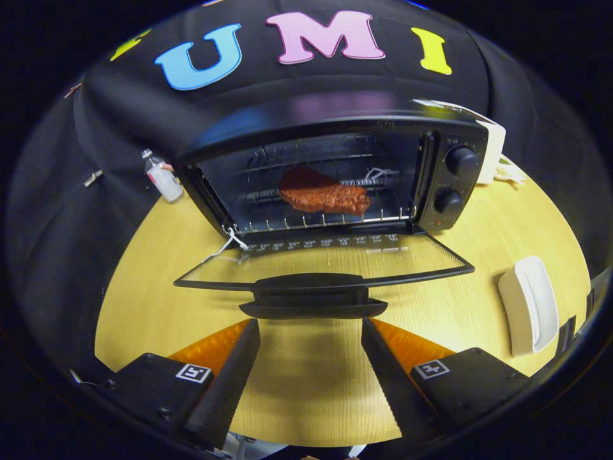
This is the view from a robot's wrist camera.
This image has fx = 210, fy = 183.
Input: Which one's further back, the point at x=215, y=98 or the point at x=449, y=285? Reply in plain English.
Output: That's the point at x=215, y=98.
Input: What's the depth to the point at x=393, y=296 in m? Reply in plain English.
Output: 0.219m or so.
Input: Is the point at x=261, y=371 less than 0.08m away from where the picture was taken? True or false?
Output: false
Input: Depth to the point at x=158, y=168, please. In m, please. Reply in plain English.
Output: It's roughly 0.396m from the lens.
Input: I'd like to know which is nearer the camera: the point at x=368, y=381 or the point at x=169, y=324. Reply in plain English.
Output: Pretty sure it's the point at x=368, y=381.
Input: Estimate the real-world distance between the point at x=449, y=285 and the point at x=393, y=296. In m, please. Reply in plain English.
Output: Just about 0.079m.
